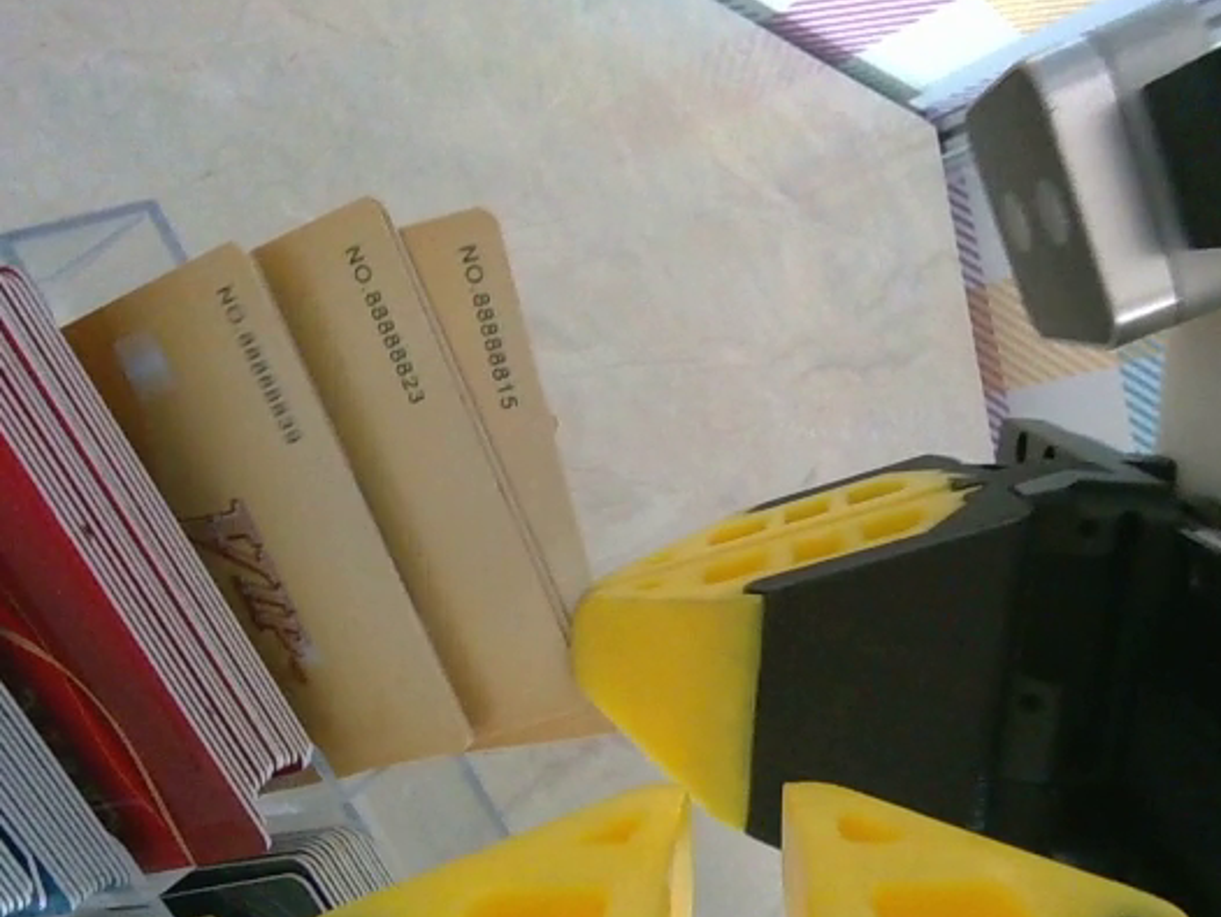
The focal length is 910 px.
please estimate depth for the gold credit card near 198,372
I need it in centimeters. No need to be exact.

about 14 cm

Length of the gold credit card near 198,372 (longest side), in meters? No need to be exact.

about 0.08 m

